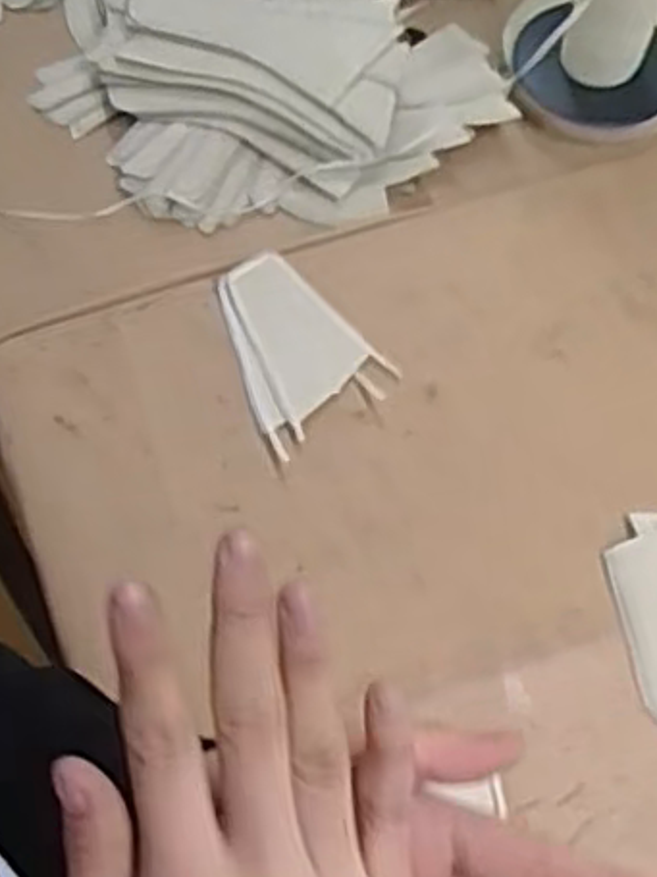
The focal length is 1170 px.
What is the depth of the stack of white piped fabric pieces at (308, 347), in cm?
59.2
